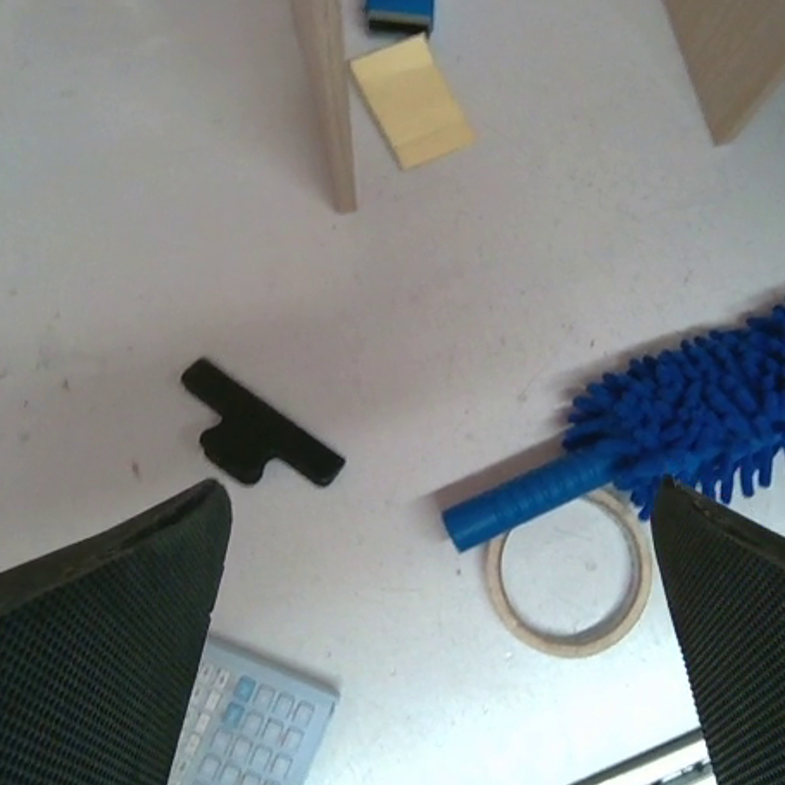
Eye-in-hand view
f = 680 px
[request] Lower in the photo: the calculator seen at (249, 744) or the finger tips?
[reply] the calculator seen at (249, 744)
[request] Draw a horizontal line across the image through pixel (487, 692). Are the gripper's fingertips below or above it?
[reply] above
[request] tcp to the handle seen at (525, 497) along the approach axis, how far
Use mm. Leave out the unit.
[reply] 110
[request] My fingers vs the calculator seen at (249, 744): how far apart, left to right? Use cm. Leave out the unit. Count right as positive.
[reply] -9.5
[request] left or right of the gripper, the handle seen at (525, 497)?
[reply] right
